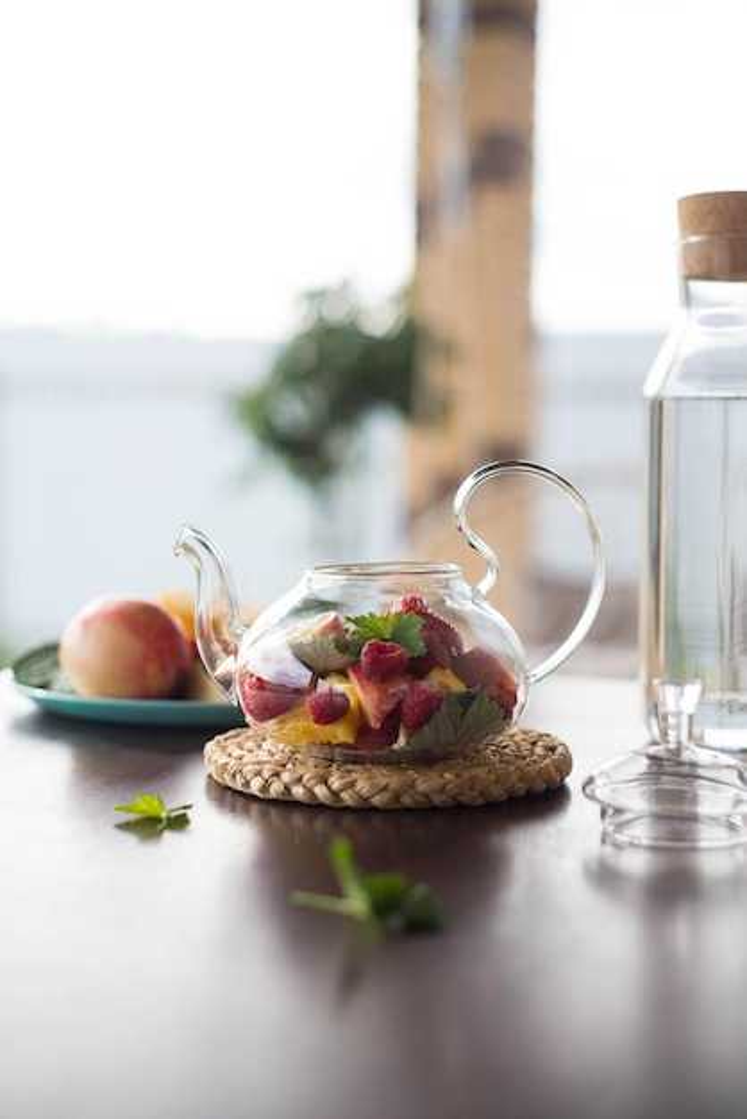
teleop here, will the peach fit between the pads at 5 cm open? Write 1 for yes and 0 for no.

0

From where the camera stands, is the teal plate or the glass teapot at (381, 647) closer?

The glass teapot.

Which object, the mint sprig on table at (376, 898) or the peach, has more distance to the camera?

The peach.

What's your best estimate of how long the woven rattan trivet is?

About 17.5 cm.

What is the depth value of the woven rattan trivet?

About 102.3 cm.

